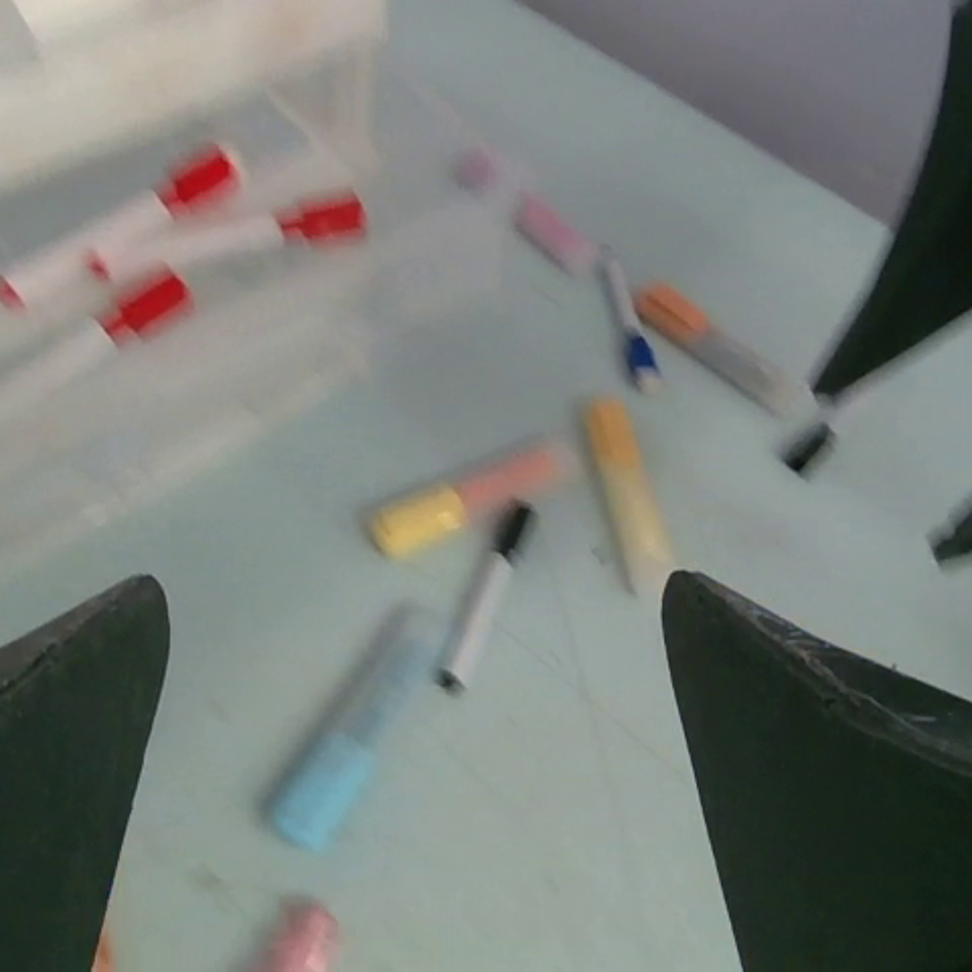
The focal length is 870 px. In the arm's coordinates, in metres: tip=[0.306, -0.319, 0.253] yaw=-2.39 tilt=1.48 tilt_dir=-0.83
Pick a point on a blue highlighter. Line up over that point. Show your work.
Blue highlighter: at (320, 790)
Where the gripper would land: (346, 873)
Offset right in the image: about -0.012 m
Offset up in the image: about 0.028 m
Image right, in the arm's axes = (cos(yaw), sin(yaw)) = (cos(-2.39), sin(-2.39)) = (-0.731, -0.683)
Image up, in the arm's axes = (-sin(yaw), cos(yaw)) = (0.683, -0.731)
Move = offset right * image right + offset up * image up = -0.012 * (-0.731, -0.683) + 0.028 * (0.683, -0.731) = (0.028, -0.012) m
New position = tip + move = (0.306, -0.319) + (0.028, -0.012) = (0.334, -0.331) m
Distance to move = sqrt(0.028^2 + (-0.012)^2) = 0.030 m
Lined up already (within 0.02 m)? 0.030 >= 0.02, so no
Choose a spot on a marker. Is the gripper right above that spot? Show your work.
Marker: at (468, 636)
Where the gripper would land: (346, 873)
Offset right in the image: about 0.052 m
Offset up in the image: about 0.102 m
Image right, in the arm's axes = (cos(yaw), sin(yaw)) = (cos(-2.39), sin(-2.39)) = (-0.731, -0.683)
Image up, in the arm's axes = (-sin(yaw), cos(yaw)) = (0.683, -0.731)
Move = offset right * image right + offset up * image up = 0.052 * (-0.731, -0.683) + 0.102 * (0.683, -0.731) = (0.032, -0.110) m
New position = tip + move = (0.306, -0.319) + (0.032, -0.110) = (0.338, -0.429) m
Distance to move = sqrt(0.032^2 + (-0.110)^2) = 0.115 m
Lined up (within 0.02 m)? 0.115 >= 0.02, so no
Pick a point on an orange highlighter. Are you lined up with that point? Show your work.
Orange highlighter: at (673, 314)
Where the gripper would land: (346, 873)
Offset right in the image: about 0.179 m
Offset up in the image: about 0.310 m
Image right, in the arm's axes = (cos(yaw), sin(yaw)) = (cos(-2.39), sin(-2.39)) = (-0.731, -0.683)
Image up, in the arm's axes = (-sin(yaw), cos(yaw)) = (0.683, -0.731)
Move = offset right * image right + offset up * image up = 0.179 * (-0.731, -0.683) + 0.310 * (0.683, -0.731) = (0.081, -0.349) m
New position = tip + move = (0.306, -0.319) + (0.081, -0.349) = (0.387, -0.668) m
Distance to move = sqrt(0.081^2 + (-0.349)^2) = 0.358 m
Lined up (within 0.02 m)? 0.358 >= 0.02, so no
